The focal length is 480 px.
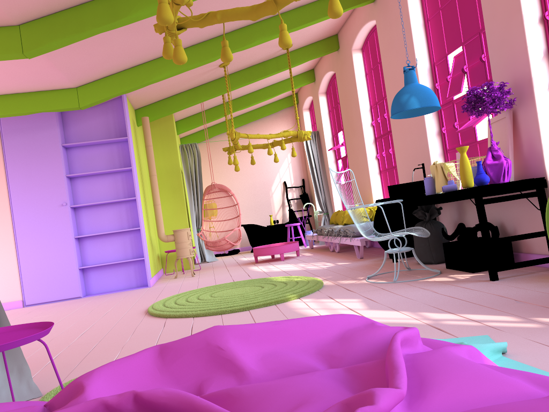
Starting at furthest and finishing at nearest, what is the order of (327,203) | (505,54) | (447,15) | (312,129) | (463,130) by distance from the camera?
(312,129), (327,203), (447,15), (463,130), (505,54)

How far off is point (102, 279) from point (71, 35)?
406cm

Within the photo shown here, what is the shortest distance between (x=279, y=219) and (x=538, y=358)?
11076mm

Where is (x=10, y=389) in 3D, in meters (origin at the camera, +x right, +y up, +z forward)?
(-1.31, -0.88, 2.36)

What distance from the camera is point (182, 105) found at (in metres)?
8.69

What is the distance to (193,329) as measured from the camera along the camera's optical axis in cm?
383

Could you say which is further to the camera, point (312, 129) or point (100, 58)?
point (312, 129)

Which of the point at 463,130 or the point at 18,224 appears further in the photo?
the point at 18,224

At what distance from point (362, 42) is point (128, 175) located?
183 inches

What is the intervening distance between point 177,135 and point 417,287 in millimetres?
7721

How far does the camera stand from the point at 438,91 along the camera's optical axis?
619 cm

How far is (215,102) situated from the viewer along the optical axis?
10.5m

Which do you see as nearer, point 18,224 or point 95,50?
point 95,50

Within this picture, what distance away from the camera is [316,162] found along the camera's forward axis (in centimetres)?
1136

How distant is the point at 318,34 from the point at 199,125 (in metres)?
3.51

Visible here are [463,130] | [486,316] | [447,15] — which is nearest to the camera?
[486,316]

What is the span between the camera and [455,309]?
128 inches

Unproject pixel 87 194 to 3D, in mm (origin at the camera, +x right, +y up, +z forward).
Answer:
(-2930, 267, 7456)

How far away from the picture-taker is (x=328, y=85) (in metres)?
10.9

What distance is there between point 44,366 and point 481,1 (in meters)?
5.05

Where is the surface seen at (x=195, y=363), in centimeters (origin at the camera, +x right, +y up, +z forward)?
(-22, -42, 132)

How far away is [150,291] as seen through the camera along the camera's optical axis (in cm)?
685

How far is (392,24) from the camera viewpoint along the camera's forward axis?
22.3 feet
